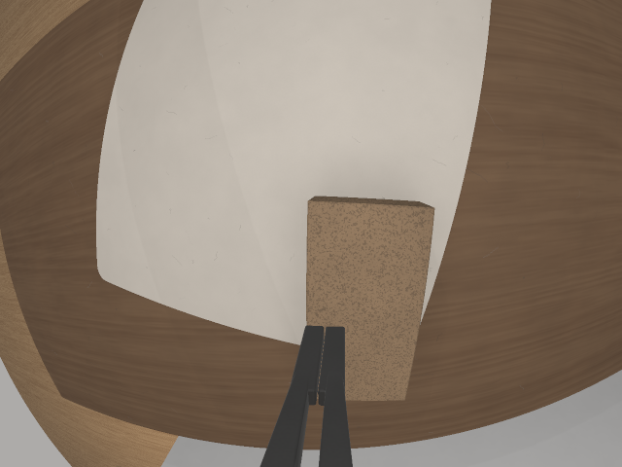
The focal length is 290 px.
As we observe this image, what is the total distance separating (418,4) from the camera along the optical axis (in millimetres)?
154

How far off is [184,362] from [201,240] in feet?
0.414

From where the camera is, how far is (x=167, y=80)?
18.8 cm

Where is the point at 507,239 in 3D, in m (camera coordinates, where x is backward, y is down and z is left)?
(-0.182, 0.005, -0.147)

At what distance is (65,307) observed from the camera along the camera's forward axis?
25.6 centimetres

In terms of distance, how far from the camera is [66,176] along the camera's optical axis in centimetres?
22.0

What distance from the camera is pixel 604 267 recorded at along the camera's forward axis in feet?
0.561

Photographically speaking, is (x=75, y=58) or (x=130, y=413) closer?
(x=75, y=58)

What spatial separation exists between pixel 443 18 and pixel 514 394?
13.63 inches

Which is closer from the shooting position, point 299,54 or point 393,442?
point 299,54

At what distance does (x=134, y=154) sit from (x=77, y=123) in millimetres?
97

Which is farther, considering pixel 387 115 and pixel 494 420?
pixel 494 420

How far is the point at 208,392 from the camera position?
0.245 meters

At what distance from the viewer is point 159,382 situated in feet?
0.830

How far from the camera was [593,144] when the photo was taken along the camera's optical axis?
0.153 m

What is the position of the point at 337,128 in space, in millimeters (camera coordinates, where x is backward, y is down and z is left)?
(-181, -69, -17)

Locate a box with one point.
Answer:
(369, 286)

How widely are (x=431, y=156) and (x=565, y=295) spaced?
18.2 cm
